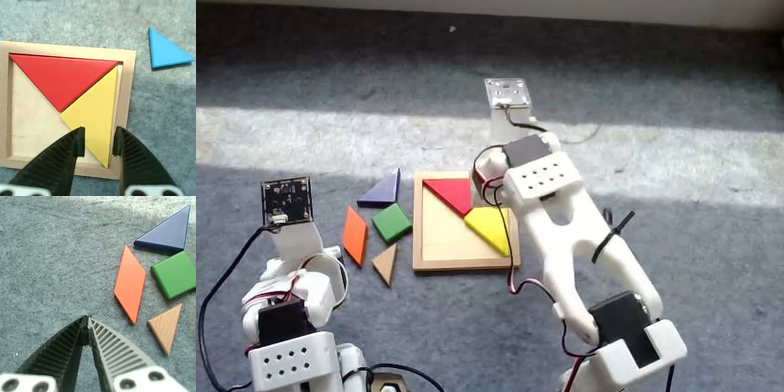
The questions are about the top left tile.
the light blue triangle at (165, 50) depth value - 15.4 cm
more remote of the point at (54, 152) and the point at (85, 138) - the point at (85, 138)
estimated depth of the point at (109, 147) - 17.2 cm
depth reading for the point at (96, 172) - 17.8 cm
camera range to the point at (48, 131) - 18.1 cm
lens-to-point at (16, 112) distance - 17.9 cm
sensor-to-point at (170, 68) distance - 16.5 cm
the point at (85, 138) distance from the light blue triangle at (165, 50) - 10.4 cm
